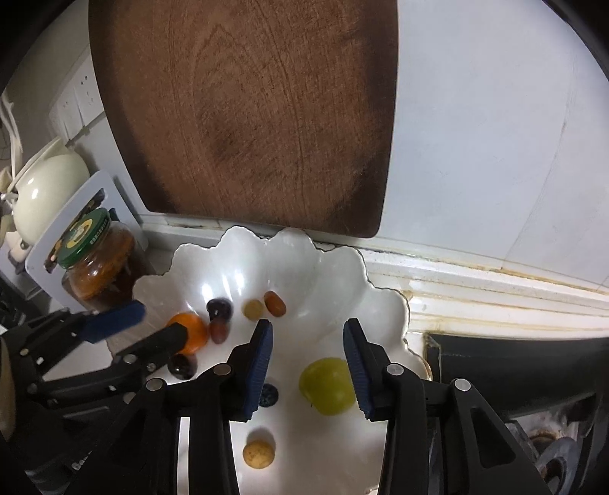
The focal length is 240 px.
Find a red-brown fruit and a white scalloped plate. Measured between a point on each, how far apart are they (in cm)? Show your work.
Red-brown fruit: at (275, 303), depth ≈ 23.6 cm
White scalloped plate: at (339, 274), depth ≈ 21.7 cm
Difference in the image plane ≈ 6.9 cm
Depth difference = 23.6 - 21.7 = 1.9 cm
Distance = √(difference in the image plane² + depth difference²) = √(6.9² + 1.9²) = 7.2 cm
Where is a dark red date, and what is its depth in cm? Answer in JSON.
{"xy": [220, 331], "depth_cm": 21.8}
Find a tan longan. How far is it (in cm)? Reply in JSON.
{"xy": [253, 308], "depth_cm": 24.1}
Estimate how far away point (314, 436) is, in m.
0.159
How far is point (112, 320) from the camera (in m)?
0.115
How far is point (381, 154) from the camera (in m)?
0.125
